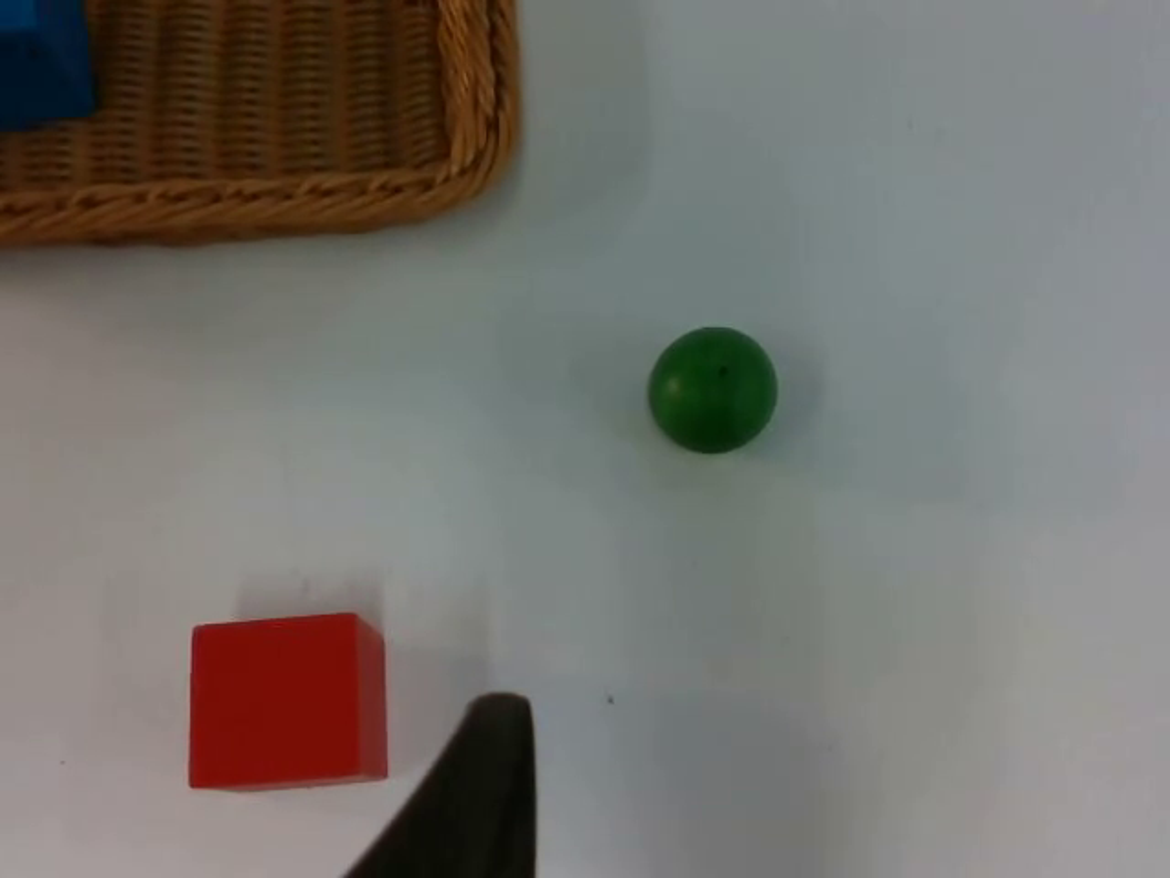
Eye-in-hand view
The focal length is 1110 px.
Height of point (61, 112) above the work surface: 2.4 centimeters
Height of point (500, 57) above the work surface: 6.0 centimeters
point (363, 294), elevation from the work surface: 0.0 centimeters
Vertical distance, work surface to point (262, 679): 5.1 centimeters
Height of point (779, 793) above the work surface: 0.0 centimeters
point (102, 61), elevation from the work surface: 1.7 centimeters
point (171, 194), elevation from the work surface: 6.2 centimeters
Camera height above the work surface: 38.2 centimeters
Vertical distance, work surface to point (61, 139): 1.6 centimeters
